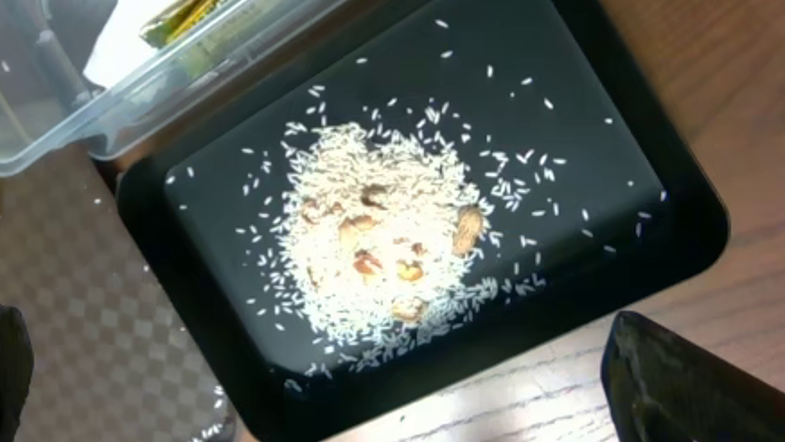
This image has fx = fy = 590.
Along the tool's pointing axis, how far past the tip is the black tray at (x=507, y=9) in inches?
9.3 inches
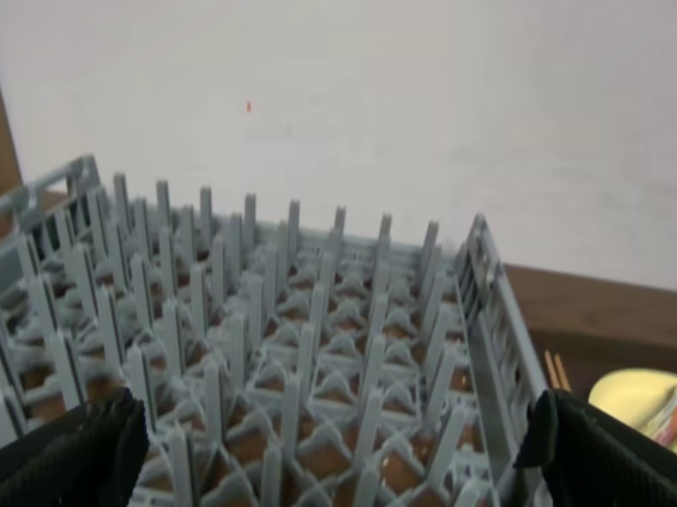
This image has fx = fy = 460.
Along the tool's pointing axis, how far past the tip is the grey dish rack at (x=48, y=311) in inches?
9.7 inches
